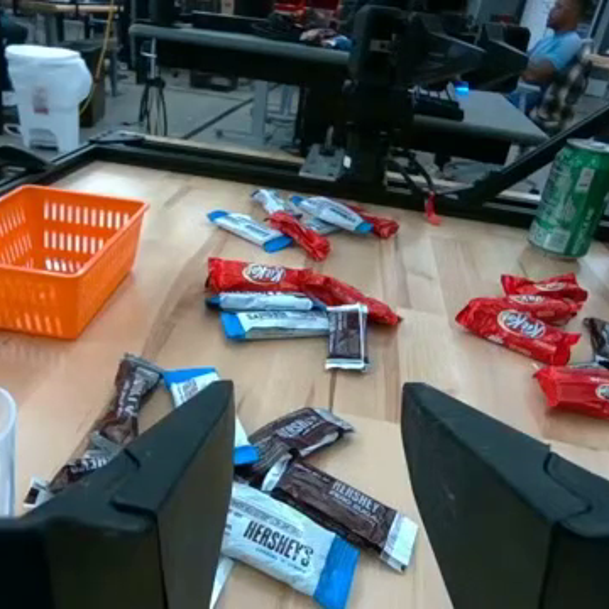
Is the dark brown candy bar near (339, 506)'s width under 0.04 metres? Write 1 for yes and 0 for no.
1
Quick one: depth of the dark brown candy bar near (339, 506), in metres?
0.264
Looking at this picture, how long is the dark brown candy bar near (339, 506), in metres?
0.075
